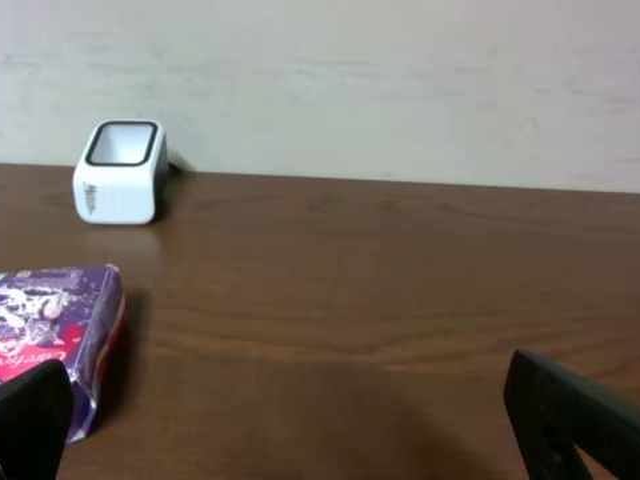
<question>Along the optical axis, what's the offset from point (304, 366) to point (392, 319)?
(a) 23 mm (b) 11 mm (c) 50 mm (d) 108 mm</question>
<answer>(c) 50 mm</answer>
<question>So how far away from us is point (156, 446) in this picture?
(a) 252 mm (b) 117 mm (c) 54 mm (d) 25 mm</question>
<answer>(a) 252 mm</answer>
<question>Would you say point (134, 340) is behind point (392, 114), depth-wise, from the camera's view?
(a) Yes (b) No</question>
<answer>(b) No</answer>
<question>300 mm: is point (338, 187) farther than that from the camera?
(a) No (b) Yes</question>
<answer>(b) Yes</answer>
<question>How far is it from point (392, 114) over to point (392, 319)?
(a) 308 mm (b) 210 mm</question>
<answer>(a) 308 mm</answer>
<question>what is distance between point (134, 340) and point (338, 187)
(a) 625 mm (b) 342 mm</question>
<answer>(b) 342 mm</answer>
